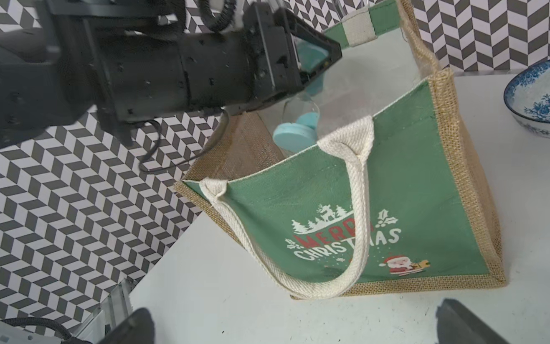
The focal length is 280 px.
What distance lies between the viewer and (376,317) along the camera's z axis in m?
0.332

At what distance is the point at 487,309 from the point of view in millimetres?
279

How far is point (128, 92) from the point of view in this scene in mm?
194

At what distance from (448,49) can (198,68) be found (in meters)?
0.517

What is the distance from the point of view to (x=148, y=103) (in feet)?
0.674

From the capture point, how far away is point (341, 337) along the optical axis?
33.8 cm

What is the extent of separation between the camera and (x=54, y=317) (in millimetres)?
625

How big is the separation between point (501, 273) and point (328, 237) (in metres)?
0.176

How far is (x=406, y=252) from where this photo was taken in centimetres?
27.6

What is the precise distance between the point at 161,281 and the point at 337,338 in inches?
15.81

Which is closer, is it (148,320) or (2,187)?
(148,320)

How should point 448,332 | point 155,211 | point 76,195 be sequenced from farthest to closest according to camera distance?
1. point 155,211
2. point 76,195
3. point 448,332

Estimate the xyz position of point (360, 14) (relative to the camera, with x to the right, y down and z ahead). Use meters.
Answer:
(0.098, -0.167, 0.309)

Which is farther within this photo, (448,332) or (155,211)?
(155,211)

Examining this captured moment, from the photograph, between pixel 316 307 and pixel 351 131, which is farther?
pixel 316 307

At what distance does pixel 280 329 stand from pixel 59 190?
503mm

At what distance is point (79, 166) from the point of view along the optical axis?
574mm

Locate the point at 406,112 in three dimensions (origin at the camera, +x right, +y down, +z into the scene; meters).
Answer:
(0.083, -0.036, 0.174)

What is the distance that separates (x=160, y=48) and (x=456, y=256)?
12.21 inches

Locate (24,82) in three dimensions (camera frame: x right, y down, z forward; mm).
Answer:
(-156, -52, 172)

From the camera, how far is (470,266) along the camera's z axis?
277 mm

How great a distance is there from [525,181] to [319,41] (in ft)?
0.996

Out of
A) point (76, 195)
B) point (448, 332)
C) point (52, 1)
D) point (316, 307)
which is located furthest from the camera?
point (76, 195)
